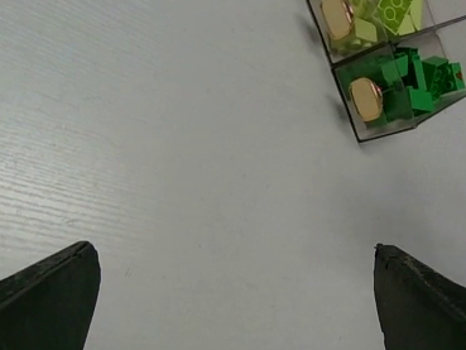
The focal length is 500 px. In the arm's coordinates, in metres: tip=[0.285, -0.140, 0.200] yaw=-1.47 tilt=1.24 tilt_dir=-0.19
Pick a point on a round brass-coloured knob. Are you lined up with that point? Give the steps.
Round brass-coloured knob: at (366, 94)
Going straight down, the gripper lands at: (38, 286)
Offset right in the image ≈ 0.249 m
Offset up in the image ≈ 0.181 m
Image right, in the arm's axes = (cos(yaw), sin(yaw)) = (cos(-1.47), sin(-1.47)) = (0.101, -0.995)
Image up, in the arm's axes = (-sin(yaw), cos(yaw)) = (0.995, 0.101)
Move = offset right · image right + offset up · image up = 0.249 · (0.101, -0.995) + 0.181 · (0.995, 0.101) = (0.205, -0.229) m
Target = tip + move = (0.285, -0.140) + (0.205, -0.229) = (0.490, -0.369) m
Distance to move = √(0.205² + (-0.229)²) = 0.307 m
Lined up (within 0.02 m)? 0.307 ≥ 0.02, so no
